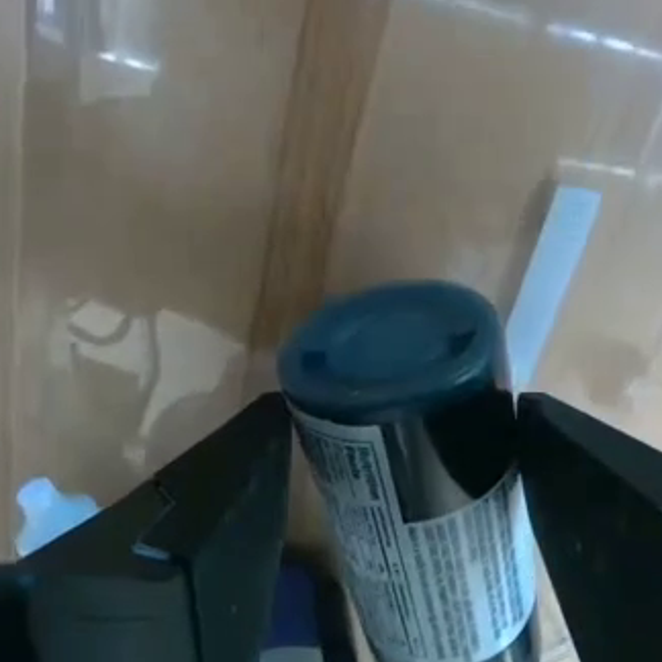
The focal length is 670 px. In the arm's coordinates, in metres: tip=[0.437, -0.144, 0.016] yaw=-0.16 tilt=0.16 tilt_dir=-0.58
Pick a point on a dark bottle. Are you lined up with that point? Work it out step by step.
Dark bottle: pixel (389, 350)
Spot straight below the gripper: (419, 432)
Gap right in the image ≈ -0.006 m
Gap up in the image ≈ 0.017 m
Image right, in the arm's axes = (cos(yaw), sin(yaw)) = (cos(-0.16), sin(-0.16)) = (0.987, -0.159)
Image up, in the arm's axes = (-sin(yaw), cos(yaw)) = (0.159, 0.987)
Move = gap right · image right + gap up · image up = -0.006 · (0.987, -0.159) + 0.017 · (0.159, 0.987) = (-0.003, 0.018) m
Goal = tip + move = (0.437, -0.144) + (-0.003, 0.018) = (0.434, -0.126) m
Distance to move = √((-0.003)² + 0.018²) = 0.018 m
Lined up (within 0.02 m)? 0.018 < 0.02, so yes
